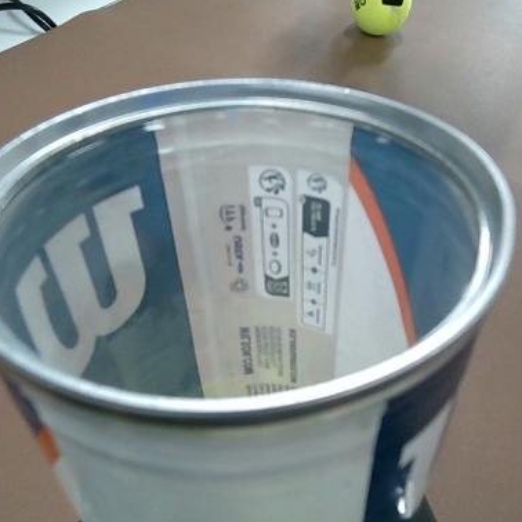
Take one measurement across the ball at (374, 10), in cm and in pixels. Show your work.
Real span ≈ 6.4 cm
Opposite edges: (352, 10), (410, 10)
Apparent span = 410 − 352 = 58 px
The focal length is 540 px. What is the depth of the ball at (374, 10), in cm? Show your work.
Depth = focal length × real span / apparent span = 540 × 6.4 / 58 = 59.6 cm
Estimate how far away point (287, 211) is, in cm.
14.9
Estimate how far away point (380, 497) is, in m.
0.093
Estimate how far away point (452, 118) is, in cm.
51.5
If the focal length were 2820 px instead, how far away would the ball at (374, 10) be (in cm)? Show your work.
Depth = focal length × real span / apparent span = 2820 × 6.4 / 58 = 311.2 cm
